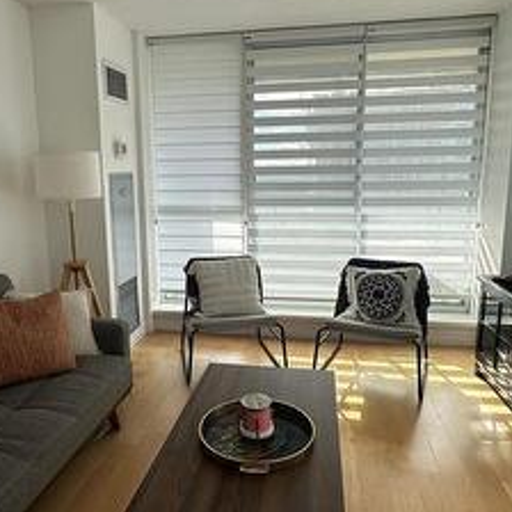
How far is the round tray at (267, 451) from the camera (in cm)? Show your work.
Opposite edges: (197, 435), (315, 438)
True size ≈ 39.7 cm
Size in pixels = √((315 − 197)² + (438 − 435)²) = 118 px
Focal length ≈ 490 px
Depth = focal length × true size ÷ size in pixels = 490 × 39.7 ÷ 118 = 164.9 cm
